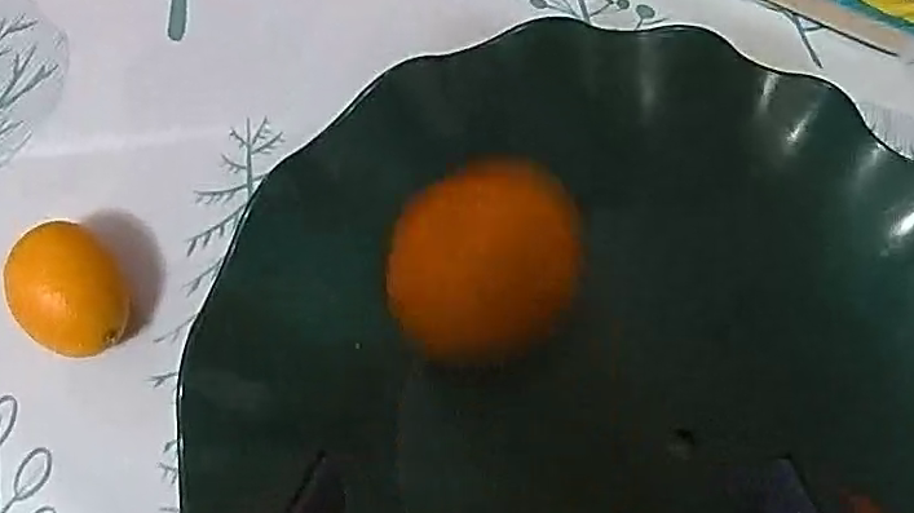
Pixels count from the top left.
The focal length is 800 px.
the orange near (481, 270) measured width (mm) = 43
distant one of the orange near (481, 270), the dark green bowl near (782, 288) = dark green bowl
